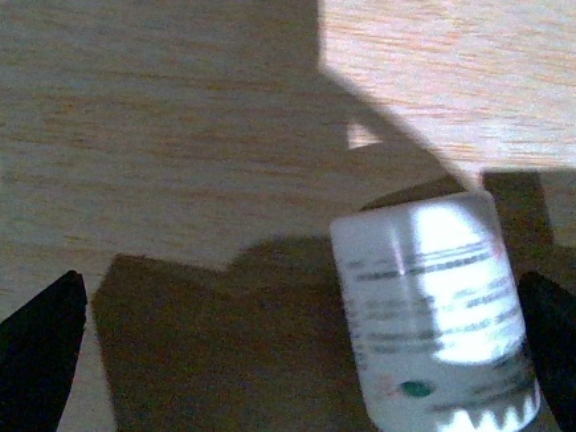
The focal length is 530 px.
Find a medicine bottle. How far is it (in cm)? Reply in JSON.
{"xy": [433, 314], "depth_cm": 8.6}
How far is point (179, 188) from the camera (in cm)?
10.9
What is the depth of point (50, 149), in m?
0.109
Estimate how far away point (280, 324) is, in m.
0.107
